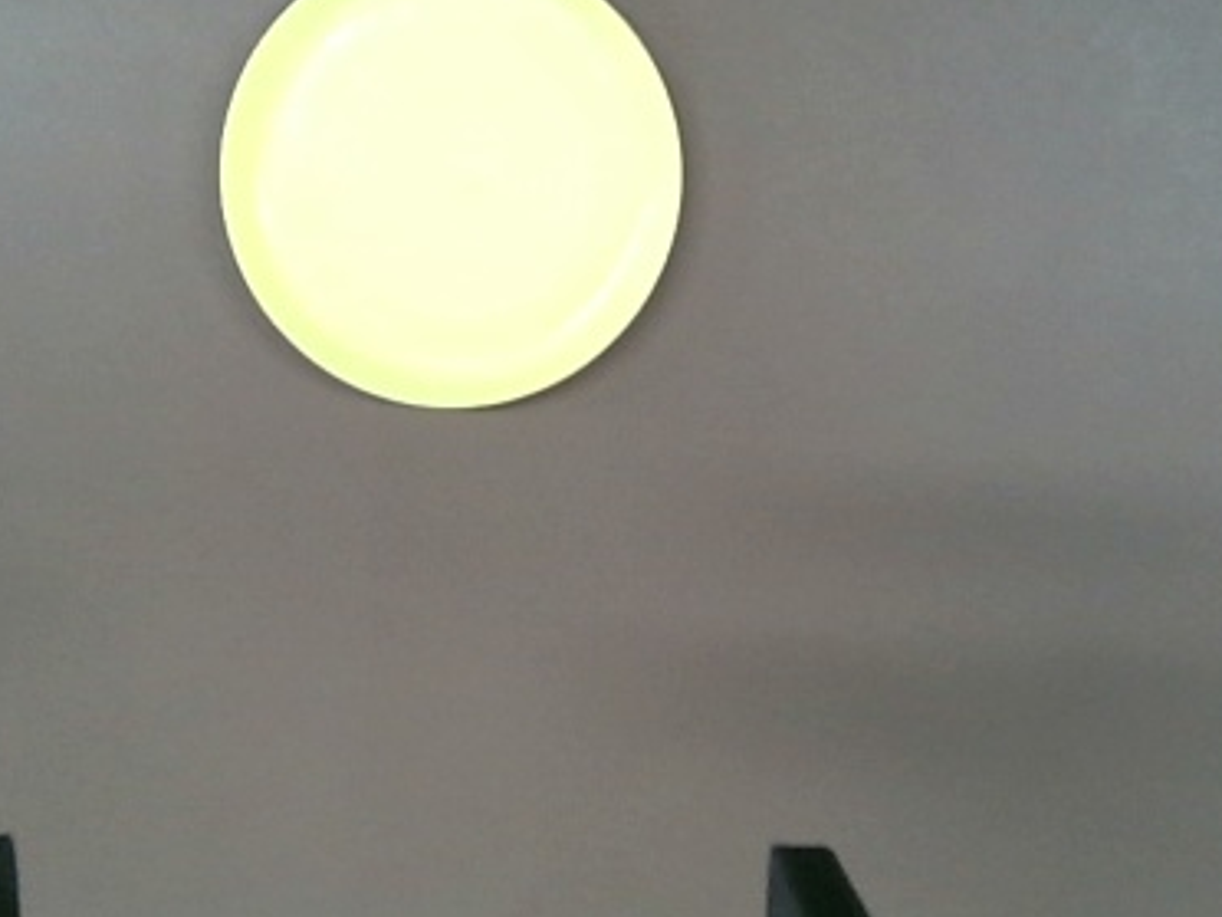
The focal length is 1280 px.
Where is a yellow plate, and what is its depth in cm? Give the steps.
Position in the image: (451, 149)
Endpoints: (221, 174), (681, 174)
Apparent size = 681 - 221 = 460 px
Real size ~ 18.7 cm
Depth = focal length * real size / apparent size = 1280 * 18.7 / 460 = 52.0 cm
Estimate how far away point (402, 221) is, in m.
0.53
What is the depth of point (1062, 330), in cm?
53.3
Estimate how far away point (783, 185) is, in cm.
52.8
